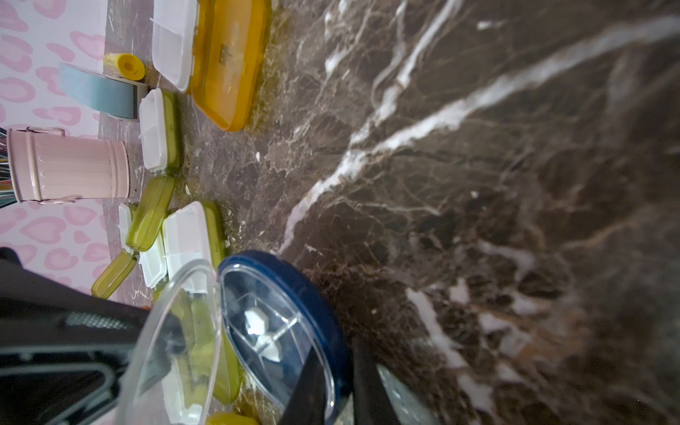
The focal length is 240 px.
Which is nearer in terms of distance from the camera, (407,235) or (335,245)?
(407,235)

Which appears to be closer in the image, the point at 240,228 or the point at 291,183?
the point at 291,183

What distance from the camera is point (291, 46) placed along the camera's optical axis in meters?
0.115

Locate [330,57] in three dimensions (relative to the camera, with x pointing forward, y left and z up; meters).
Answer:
(0.100, 0.003, 0.061)

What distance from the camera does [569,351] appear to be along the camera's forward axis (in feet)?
0.195

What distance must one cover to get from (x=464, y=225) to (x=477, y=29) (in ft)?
0.169

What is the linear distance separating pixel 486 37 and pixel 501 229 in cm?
4.9

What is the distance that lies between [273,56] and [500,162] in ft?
0.382

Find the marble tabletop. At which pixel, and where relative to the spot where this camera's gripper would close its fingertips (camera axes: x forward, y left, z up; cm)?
[478,146], offset (-2.7, -4.0, 6.8)

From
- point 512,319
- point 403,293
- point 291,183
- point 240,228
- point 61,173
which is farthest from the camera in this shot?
point 61,173

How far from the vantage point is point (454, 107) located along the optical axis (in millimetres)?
72

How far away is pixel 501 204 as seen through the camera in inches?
2.59

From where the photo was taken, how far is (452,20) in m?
0.070

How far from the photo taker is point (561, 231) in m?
0.058

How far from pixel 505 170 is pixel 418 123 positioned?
29 millimetres

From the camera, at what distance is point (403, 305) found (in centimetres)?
8.8

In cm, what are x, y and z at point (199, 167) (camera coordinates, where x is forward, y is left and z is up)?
(19.9, 11.6, 3.6)

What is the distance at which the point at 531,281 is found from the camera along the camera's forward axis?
6.3 centimetres
